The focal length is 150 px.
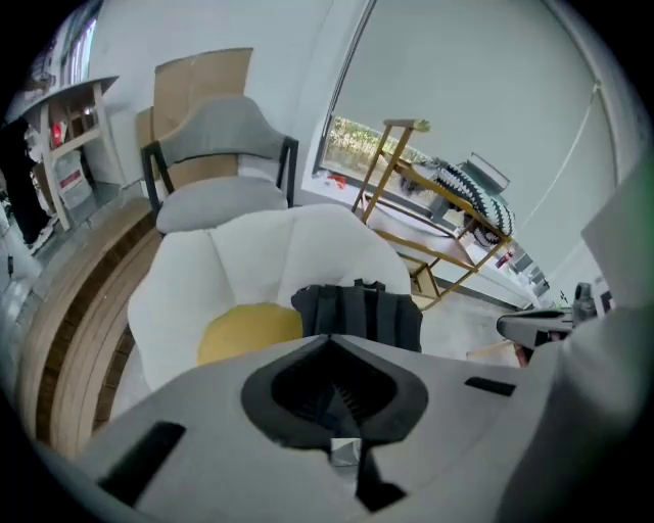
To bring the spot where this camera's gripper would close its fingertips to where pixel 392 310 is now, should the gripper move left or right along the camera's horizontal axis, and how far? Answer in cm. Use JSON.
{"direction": "right", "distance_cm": 15.5}

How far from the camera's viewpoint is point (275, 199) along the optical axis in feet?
1.642

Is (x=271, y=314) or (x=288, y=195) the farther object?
(x=288, y=195)

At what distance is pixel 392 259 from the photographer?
0.486 metres

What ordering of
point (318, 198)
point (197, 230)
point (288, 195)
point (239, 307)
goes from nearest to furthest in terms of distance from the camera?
point (197, 230) → point (239, 307) → point (288, 195) → point (318, 198)

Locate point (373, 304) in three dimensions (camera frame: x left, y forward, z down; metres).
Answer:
(-0.113, 0.365, 0.110)

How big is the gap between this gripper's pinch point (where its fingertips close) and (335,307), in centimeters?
25.5

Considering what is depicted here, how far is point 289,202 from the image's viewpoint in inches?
21.97

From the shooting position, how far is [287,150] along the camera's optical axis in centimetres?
50.4

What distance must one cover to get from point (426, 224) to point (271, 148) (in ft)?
2.883

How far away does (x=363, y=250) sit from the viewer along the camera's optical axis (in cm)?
47.0

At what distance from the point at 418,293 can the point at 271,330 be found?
0.789m

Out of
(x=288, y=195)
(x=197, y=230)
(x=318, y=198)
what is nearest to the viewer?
(x=197, y=230)

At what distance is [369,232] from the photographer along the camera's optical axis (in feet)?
1.562

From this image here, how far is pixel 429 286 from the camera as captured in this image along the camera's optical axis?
892mm

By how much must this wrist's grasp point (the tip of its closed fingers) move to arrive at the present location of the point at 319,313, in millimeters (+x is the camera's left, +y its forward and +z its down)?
(27, 232, 67)

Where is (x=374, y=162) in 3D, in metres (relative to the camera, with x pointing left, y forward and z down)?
(-0.195, 0.567, -0.410)

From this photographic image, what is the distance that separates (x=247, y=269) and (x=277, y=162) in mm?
554

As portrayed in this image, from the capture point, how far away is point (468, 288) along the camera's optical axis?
1.190 m

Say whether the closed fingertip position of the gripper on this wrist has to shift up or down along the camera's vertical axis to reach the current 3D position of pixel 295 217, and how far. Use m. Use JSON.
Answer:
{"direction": "up", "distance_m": 0.185}

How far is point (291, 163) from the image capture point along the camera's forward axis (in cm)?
48.7

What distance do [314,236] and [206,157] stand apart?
675 millimetres

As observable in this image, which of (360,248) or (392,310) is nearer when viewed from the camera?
(392,310)

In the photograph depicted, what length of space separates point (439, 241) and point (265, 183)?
0.863 metres

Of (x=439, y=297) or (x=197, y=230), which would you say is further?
(x=439, y=297)

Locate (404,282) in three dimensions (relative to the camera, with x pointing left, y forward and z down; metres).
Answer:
(-0.261, 0.493, 0.075)

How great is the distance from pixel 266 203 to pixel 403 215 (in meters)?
0.670
